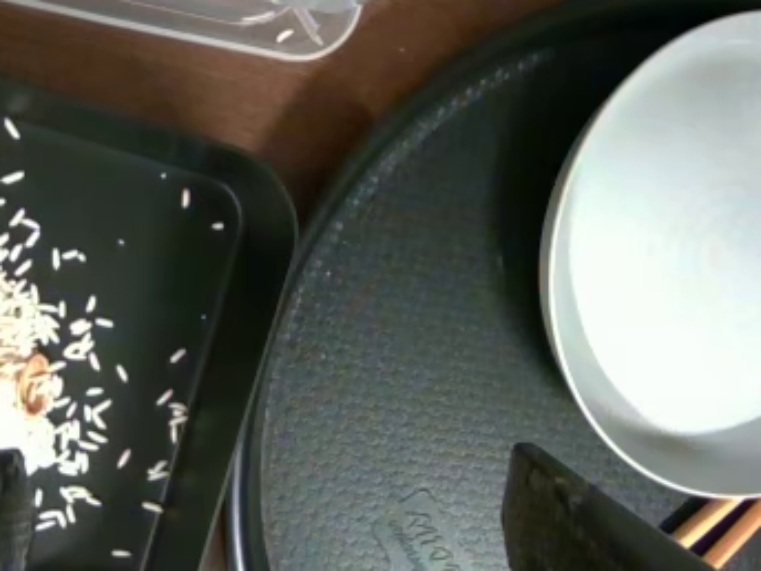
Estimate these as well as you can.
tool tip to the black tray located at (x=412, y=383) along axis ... 0.146 m.
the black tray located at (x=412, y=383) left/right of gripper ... Right.
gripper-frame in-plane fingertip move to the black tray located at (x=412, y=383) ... 0.053 m to the right, 0.097 m down.
